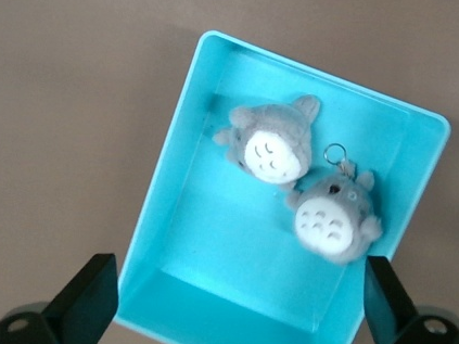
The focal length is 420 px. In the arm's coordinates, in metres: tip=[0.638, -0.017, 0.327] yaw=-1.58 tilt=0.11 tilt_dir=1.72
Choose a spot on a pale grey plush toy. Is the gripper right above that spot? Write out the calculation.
Pale grey plush toy: pixel (267, 138)
Spot straight below the gripper: (285, 154)
Error right in the picture ≈ -0.017 m
Error up in the picture ≈ 0.017 m
Picture right, in the arm's axes = (cos(yaw), sin(yaw)) = (cos(-1.58), sin(-1.58)) = (-0.009, -1.000)
Picture up, in the arm's axes = (-sin(yaw), cos(yaw)) = (1.000, -0.009)
Move = error right * picture right + error up * picture up = -0.017 * (-0.009, -1.000) + 0.017 * (1.000, -0.009) = (0.017, 0.017) m
Target = tip + move = (0.638, -0.017) + (0.017, 0.017) = (0.655, 0.000) m
Length of the move = sqrt(0.017^2 + 0.017^2) = 0.024 m
Lined up (within 0.02 m)? 0.024 >= 0.02, so no
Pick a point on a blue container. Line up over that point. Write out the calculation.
Blue container: pixel (218, 283)
Spot straight below the gripper: (285, 154)
Error right in the picture ≈ -0.092 m
Error up in the picture ≈ -0.182 m
Picture right, in the arm's axes = (cos(yaw), sin(yaw)) = (cos(-1.58), sin(-1.58)) = (-0.009, -1.000)
Picture up, in the arm's axes = (-sin(yaw), cos(yaw)) = (1.000, -0.009)
Move = error right * picture right + error up * picture up = -0.092 * (-0.009, -1.000) + (-0.182) * (1.000, -0.009) = (-0.181, 0.094) m
Target = tip + move = (0.638, -0.017) + (-0.181, 0.094) = (0.457, 0.077) m
Length of the move = sqrt((-0.181)^2 + 0.094^2) = 0.204 m
Lined up before the move (within 0.02 m)? 0.204 >= 0.02, so no
